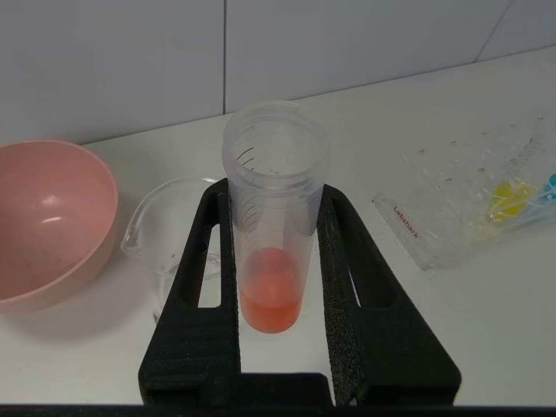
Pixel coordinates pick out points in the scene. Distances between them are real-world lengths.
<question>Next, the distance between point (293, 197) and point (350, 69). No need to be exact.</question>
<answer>433 mm.</answer>
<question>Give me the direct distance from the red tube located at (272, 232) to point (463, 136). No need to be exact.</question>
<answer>438 mm.</answer>
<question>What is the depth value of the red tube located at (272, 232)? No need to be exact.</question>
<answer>117 mm.</answer>
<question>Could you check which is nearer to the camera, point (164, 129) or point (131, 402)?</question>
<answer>Point (131, 402).</answer>
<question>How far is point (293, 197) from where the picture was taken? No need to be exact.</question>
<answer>108 mm.</answer>
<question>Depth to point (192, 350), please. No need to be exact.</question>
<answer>71 mm.</answer>
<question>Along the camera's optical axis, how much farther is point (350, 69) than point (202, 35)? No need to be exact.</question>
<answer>127 mm.</answer>
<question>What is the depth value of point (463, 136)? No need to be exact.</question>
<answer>478 mm.</answer>
